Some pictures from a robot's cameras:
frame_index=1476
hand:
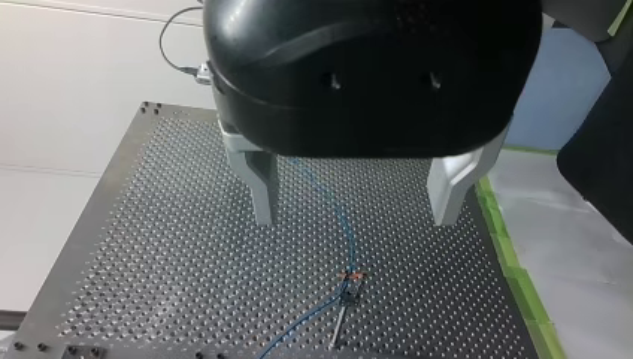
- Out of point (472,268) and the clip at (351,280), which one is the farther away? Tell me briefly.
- That would be point (472,268).
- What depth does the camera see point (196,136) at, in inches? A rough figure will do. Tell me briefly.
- Somewhere near 41 inches.
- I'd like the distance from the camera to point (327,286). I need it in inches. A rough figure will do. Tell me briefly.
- Approximately 31 inches.
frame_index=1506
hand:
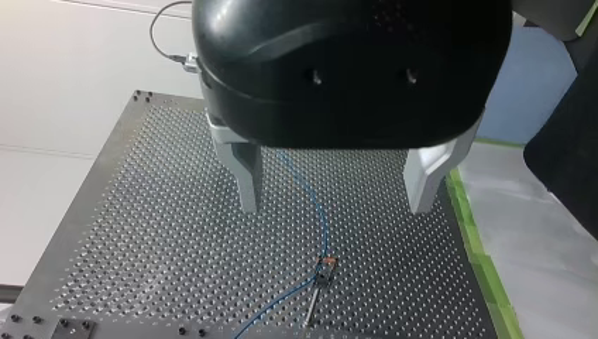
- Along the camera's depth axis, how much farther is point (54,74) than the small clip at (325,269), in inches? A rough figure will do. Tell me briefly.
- Looks like 39 inches.
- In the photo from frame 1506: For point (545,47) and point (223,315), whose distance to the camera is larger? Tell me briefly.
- I think point (545,47).
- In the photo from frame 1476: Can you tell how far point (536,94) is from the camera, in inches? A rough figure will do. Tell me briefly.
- Estimated at 53 inches.
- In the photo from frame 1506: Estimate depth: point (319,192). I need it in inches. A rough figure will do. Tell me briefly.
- Approximately 37 inches.
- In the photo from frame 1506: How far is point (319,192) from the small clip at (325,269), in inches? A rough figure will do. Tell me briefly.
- Roughly 14 inches in a straight line.
